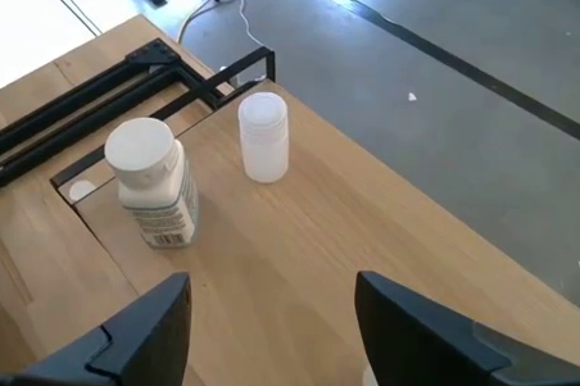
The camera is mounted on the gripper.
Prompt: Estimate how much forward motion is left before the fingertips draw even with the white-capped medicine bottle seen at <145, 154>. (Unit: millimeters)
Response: Close to 130 mm.

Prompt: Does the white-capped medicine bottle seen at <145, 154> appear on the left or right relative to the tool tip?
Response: The answer is left.

